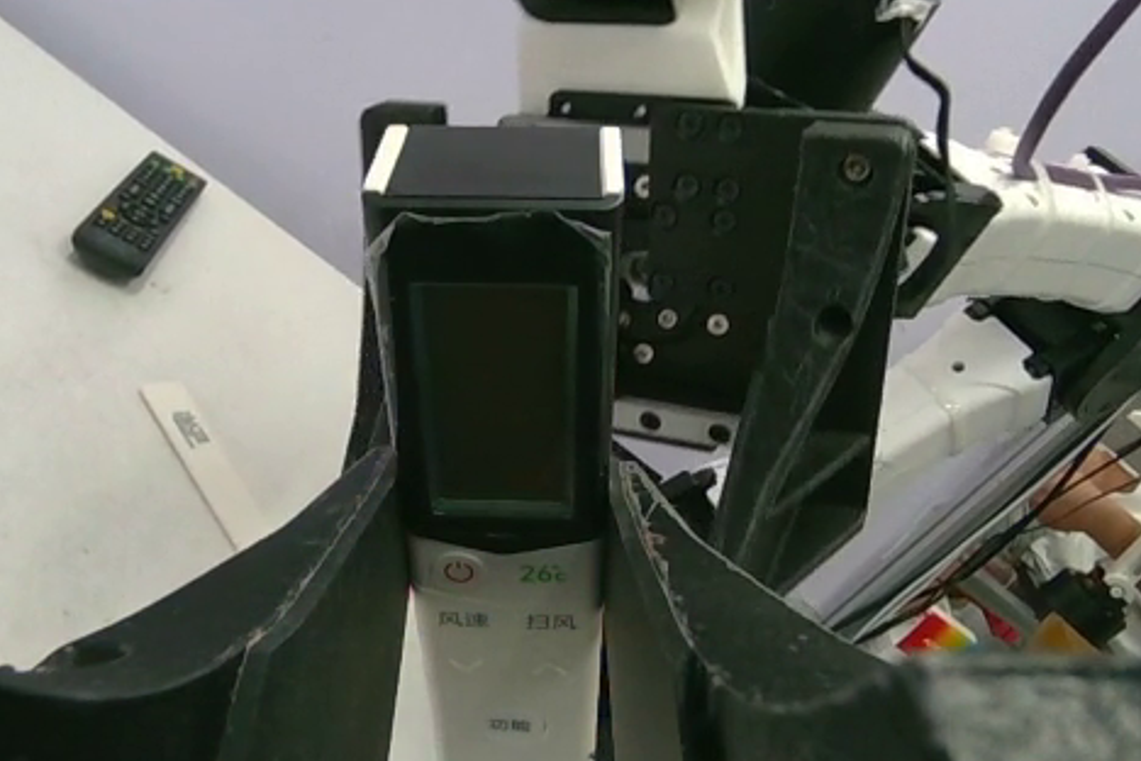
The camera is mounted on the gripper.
(1) Imagine showing someone this image flipped left-to-right; which object would they see farther left, the black remote or the white remote control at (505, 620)?
Solution: The white remote control
(2) Project the centers of the white remote control and the long white strip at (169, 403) onto the image's horizontal axis. Which end of the resulting interval, right or left, comes from the white remote control?
Solution: Right
(3) If the black remote gets picked up only if it is not closer to the camera than the white remote control, does the black remote get picked up?
Solution: Yes
(4) For the quickest grab of the black remote, should the gripper parked at the right or left edge of the picture be used?
Solution: Left
(5) If this photo were rotated 90 degrees counterclockwise, would the long white strip end up nearer the bottom or top?
Solution: Bottom
